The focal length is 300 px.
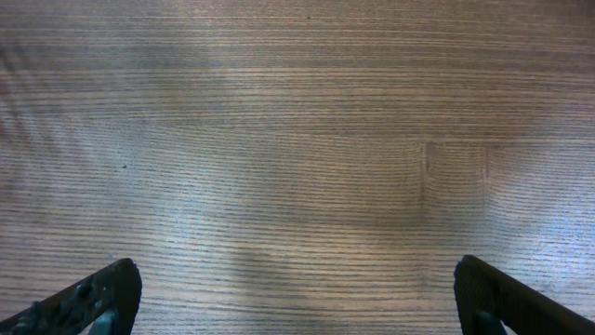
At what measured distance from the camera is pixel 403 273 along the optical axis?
0.546 ft

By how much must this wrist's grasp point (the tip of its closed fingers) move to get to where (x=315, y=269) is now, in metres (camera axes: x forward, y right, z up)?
(0.070, 0.010, -0.022)

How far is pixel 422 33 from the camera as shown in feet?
0.625

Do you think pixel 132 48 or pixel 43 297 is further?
pixel 132 48

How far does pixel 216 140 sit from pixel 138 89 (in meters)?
0.056

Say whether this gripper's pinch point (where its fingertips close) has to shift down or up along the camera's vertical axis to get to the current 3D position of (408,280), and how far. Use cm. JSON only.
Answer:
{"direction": "down", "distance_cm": 2.8}

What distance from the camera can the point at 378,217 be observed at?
0.171 m

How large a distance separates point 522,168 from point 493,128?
0.029 meters

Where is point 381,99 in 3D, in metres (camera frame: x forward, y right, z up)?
(0.182, 0.050, 0.042)

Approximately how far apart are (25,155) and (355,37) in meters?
0.205

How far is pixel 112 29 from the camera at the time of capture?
0.602 feet

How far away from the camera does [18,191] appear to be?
0.543ft

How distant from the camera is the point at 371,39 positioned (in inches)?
7.42

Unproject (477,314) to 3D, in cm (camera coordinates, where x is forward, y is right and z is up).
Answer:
(8.1, 4.8, -4.0)

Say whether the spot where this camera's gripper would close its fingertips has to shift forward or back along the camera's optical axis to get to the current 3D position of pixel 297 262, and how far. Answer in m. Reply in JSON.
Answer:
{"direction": "forward", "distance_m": 0.070}

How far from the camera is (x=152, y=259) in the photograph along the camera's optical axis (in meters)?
0.162

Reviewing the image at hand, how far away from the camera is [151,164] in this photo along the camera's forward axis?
17.1cm

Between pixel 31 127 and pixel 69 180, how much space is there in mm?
40

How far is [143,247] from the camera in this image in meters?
0.163

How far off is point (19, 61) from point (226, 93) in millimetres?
124

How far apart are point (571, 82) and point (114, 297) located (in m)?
0.263

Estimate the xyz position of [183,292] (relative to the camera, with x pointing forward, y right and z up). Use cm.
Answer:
(16.0, -6.2, -6.7)

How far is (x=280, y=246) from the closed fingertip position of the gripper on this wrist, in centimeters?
7.2
